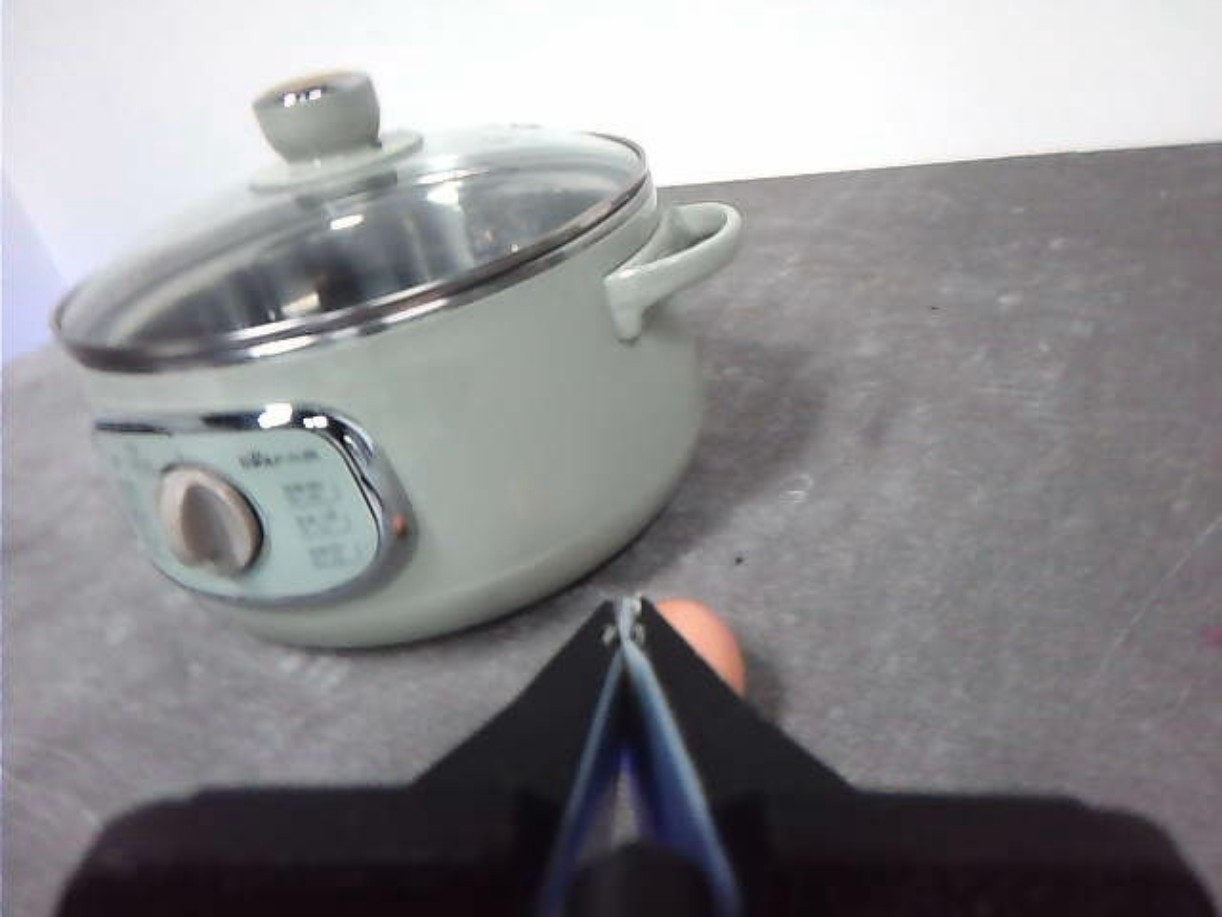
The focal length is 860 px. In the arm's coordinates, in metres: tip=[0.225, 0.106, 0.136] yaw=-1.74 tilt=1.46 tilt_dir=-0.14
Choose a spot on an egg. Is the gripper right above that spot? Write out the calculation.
Egg: pixel (694, 619)
Spot straight below the gripper: below the image
Gap right in the image ≈ 0.006 m
Gap up in the image ≈ 0.107 m
Image right, in the arm's axes = (cos(yaw), sin(yaw)) = (cos(-1.74), sin(-1.74)) = (-0.168, -0.986)
Image up, in the arm's axes = (-sin(yaw), cos(yaw)) = (0.986, -0.168)
Move = gap right × image right + gap up × image up = 0.006 × (-0.168, -0.986) + 0.107 × (0.986, -0.168) = (0.104, -0.024) m
New position = tip + move = (0.225, 0.106) + (0.104, -0.024) = (0.329, 0.082) m
Distance to move = √(0.104² + (-0.024)²) = 0.107 m
Lined up (within 0.02 m)? 0.107 ≥ 0.02, so no
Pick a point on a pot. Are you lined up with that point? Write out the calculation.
Pot: pixel (392, 390)
Spot straight below the gripper: below the image
Gap right in the image ≈ -0.075 m
Gap up in the image ≈ 0.139 m
Image right, in the arm's axes = (cos(yaw), sin(yaw)) = (cos(-1.74), sin(-1.74)) = (-0.168, -0.986)
Image up, in the arm's axes = (-sin(yaw), cos(yaw)) = (0.986, -0.168)
Move = gap right × image right + gap up × image up = -0.075 × (-0.168, -0.986) + 0.139 × (0.986, -0.168) = (0.150, 0.051) m
New position = tip + move = (0.225, 0.106) + (0.150, 0.051) = (0.375, 0.157) m
Distance to move = √(0.150² + 0.051²) = 0.158 m
Lined up (within 0.02 m)? 0.158 ≥ 0.02, so no
